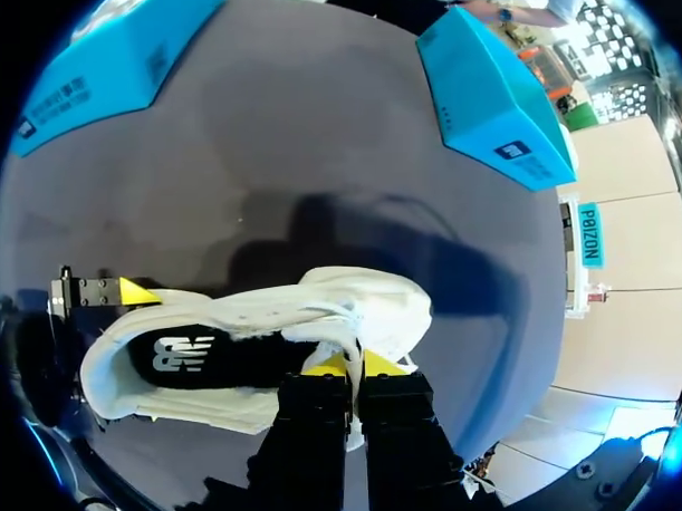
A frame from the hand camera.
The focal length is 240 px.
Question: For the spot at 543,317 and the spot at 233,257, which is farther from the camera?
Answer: The spot at 543,317 is more distant.

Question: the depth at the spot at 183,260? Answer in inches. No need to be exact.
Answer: Approximately 7 in.

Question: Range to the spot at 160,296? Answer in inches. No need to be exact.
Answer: 6 in from the camera.

